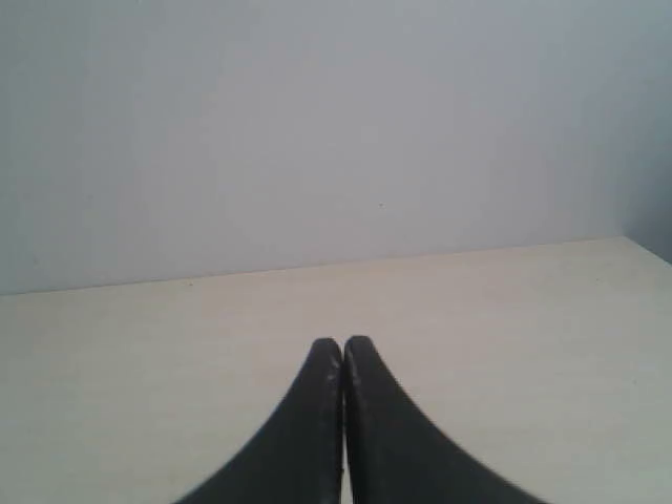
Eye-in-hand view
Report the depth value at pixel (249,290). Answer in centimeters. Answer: That's 65.7 cm.
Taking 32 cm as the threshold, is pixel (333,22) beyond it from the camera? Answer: yes
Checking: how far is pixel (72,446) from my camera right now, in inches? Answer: Its depth is about 16.6 in.
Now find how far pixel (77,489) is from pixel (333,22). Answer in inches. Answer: About 19.6 in apart.
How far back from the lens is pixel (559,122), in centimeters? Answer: The depth is 63.9 cm.
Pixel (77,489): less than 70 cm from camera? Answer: yes
